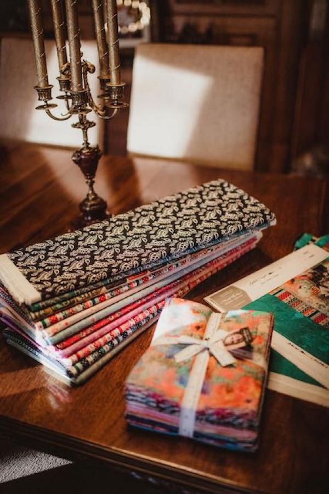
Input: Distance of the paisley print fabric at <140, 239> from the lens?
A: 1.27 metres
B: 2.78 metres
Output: A
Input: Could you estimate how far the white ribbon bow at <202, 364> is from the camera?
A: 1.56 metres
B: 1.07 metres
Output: B
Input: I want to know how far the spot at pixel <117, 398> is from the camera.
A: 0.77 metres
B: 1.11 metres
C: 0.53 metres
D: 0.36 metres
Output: B
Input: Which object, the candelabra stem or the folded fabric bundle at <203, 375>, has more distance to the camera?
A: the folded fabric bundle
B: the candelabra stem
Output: B
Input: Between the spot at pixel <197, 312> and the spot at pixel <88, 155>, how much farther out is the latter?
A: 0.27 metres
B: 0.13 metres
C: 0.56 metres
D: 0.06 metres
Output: A
